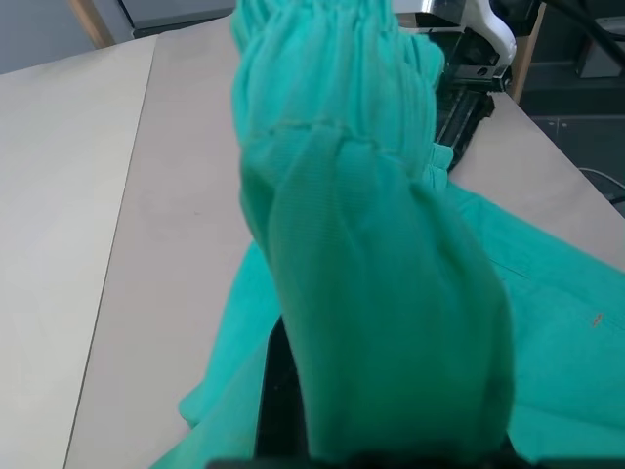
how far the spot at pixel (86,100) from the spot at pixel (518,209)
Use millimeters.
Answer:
530 mm.
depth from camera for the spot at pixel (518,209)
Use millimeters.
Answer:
277 mm.
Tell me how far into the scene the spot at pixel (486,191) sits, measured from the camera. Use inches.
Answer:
11.5 in.
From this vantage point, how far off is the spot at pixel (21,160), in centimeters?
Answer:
43.6 cm.
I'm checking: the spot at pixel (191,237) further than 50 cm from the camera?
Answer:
No.
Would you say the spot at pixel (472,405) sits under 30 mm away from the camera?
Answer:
No.
